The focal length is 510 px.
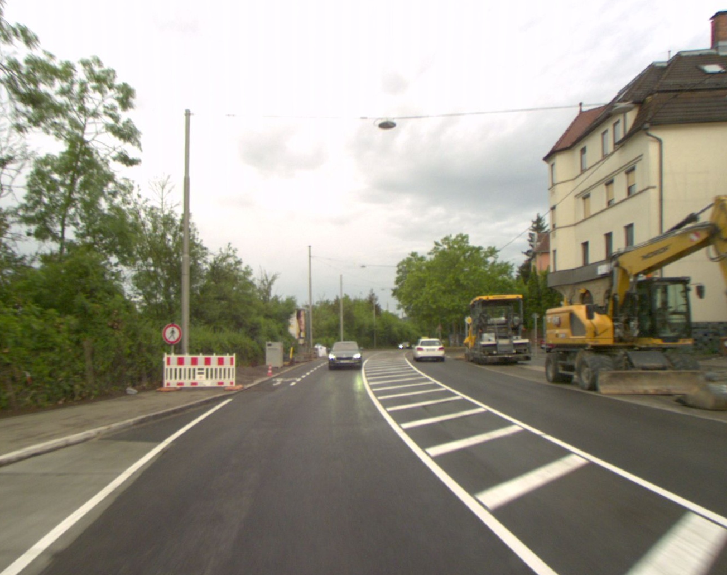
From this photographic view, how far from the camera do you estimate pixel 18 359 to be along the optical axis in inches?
360

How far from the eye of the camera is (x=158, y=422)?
9.62m

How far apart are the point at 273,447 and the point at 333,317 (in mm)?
60540

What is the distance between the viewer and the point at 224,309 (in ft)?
84.2

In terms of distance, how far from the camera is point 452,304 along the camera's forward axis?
5717cm

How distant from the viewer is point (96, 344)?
12.1 meters

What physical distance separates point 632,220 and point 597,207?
474cm

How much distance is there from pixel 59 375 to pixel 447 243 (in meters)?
54.2

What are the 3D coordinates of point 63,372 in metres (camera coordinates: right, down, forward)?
(-6.74, 1.87, 10.42)

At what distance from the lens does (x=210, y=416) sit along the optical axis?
418 inches

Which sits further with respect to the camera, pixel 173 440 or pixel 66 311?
pixel 66 311

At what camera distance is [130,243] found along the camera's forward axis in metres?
16.8

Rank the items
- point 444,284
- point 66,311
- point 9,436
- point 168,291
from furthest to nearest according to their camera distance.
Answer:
point 444,284 → point 168,291 → point 66,311 → point 9,436

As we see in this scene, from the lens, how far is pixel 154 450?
7308 millimetres

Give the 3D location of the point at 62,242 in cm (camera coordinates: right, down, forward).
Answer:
(-1057, -155, 1676)

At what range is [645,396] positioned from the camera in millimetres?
14016

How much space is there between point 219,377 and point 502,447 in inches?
481

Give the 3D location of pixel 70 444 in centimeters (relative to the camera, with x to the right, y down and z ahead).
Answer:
(-463, 246, 722)

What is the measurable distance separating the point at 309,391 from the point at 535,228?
74108 millimetres

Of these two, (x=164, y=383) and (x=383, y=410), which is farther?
(x=164, y=383)

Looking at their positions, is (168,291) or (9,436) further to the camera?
(168,291)

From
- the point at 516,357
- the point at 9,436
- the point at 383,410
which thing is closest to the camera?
the point at 9,436

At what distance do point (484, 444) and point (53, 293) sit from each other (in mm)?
12607
